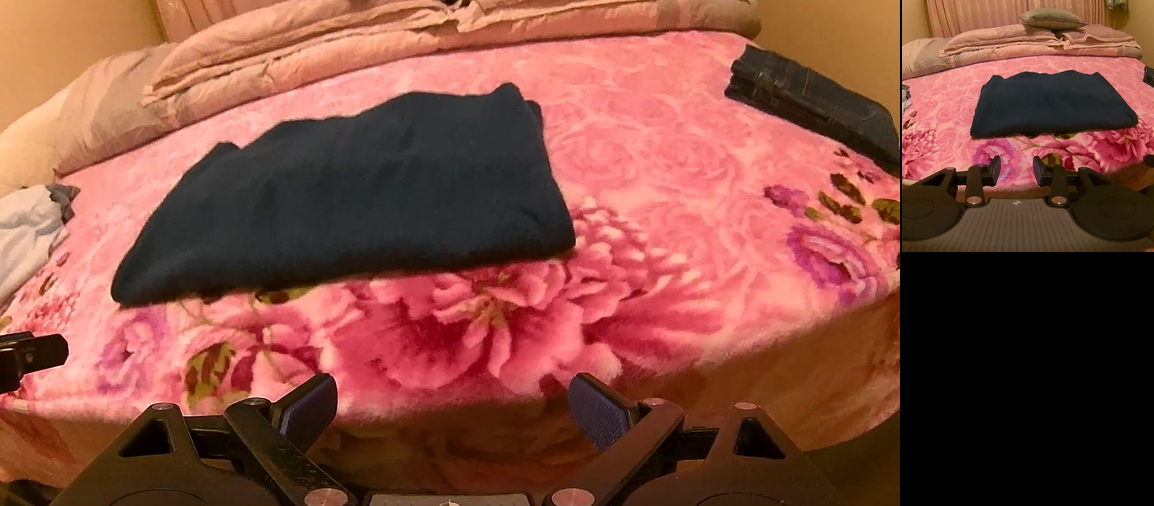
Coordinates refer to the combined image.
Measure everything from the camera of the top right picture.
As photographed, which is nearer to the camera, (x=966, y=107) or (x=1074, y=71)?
(x=966, y=107)

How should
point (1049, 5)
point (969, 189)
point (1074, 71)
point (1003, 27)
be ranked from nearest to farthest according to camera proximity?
point (969, 189), point (1074, 71), point (1003, 27), point (1049, 5)

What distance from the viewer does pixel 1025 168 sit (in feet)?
0.888

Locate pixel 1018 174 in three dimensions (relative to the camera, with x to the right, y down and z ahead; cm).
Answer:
(-1.8, 9.1, 26.3)

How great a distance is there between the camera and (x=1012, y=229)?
0.143 ft

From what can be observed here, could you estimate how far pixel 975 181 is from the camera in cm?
7.5

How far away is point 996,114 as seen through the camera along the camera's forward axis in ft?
1.160

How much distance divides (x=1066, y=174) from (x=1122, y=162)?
0.840ft

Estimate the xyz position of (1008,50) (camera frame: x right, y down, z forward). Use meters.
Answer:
(-0.104, -0.427, 0.736)

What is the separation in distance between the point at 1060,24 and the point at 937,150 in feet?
3.001

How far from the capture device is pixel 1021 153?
0.298 meters

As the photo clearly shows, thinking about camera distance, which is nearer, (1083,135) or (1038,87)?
(1083,135)

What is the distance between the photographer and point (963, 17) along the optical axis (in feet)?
4.435

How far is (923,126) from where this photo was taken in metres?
0.376

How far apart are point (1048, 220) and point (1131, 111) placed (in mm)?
426

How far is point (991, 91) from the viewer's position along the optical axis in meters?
0.414

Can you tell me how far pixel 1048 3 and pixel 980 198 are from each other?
6.906ft
